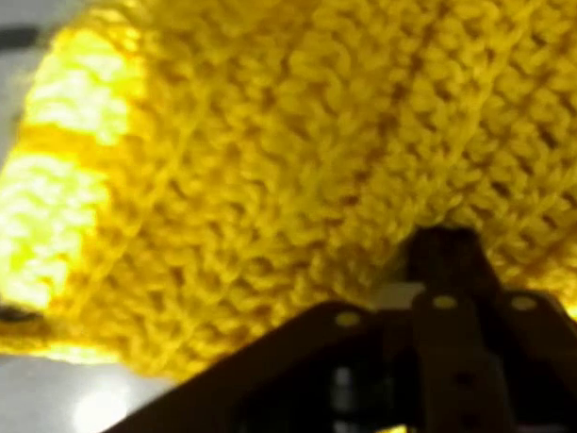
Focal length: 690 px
<question>How far from the camera would you say the point at (512, 315) is?</question>
<answer>12cm.</answer>
<question>The point at (351, 313) is how far from the point at (512, 315)?</question>
<answer>3cm.</answer>
<question>What's the distance to the point at (275, 18) from the camera position?</question>
<answer>15cm.</answer>
<question>How far would I have to move to get from the point at (273, 241) to the point at (466, 392) in a straight line?</question>
<answer>7cm.</answer>
<question>Give me the range from the camera to the point at (351, 313).</question>
<answer>12cm.</answer>
